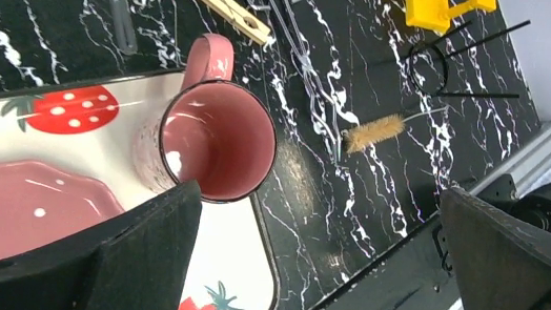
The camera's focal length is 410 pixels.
[request] Using clock directions with 12 straight ahead, is the strawberry tray @ (75, 129) nearer 9 o'clock or 3 o'clock for someone behind the camera facing the same way?
[reply] 9 o'clock
[request] Does the left half of the photo contain less or more of the strawberry tray @ (75, 129) than the right half?
[reply] more
[request] Viewing the camera frame through a mirror by mistake, on which side of the gripper would the pink cup seem to be, left or right?
[reply] right
